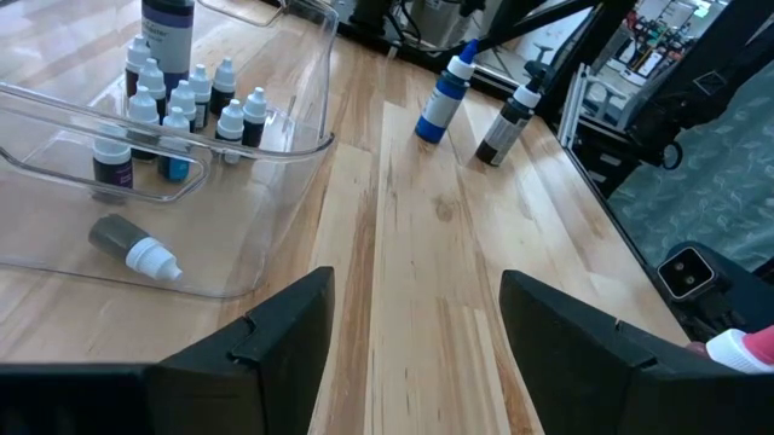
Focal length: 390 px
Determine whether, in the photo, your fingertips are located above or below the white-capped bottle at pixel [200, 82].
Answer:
Below
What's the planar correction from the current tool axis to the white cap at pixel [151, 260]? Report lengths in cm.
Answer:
left: 13.0 and down: 2.9
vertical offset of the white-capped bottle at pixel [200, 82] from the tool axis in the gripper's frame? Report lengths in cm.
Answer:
up: 5.4
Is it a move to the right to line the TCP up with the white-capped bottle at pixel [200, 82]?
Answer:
No
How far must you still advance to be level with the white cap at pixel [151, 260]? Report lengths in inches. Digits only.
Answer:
3.1
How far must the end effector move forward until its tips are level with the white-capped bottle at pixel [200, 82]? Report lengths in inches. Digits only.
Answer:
8.3
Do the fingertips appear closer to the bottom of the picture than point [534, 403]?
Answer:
No
